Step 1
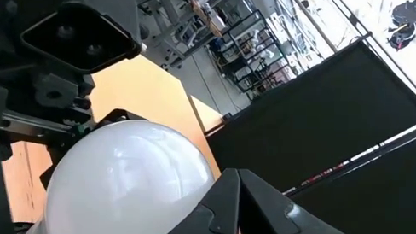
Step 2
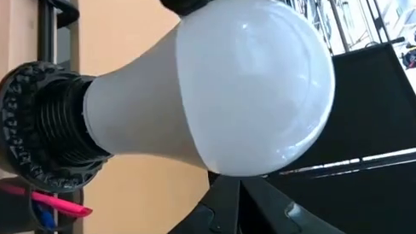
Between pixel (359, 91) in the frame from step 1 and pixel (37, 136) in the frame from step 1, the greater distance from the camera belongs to pixel (359, 91) in the frame from step 1.
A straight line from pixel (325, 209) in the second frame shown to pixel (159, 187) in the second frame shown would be 66.2cm long.
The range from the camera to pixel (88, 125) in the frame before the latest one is 16.4cm.
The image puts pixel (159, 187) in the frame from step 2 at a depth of 79.5cm.
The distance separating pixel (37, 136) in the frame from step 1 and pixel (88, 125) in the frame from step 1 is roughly 2.9cm.
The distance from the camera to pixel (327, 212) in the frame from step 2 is 103.2cm.
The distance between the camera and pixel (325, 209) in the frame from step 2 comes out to 103.8cm.
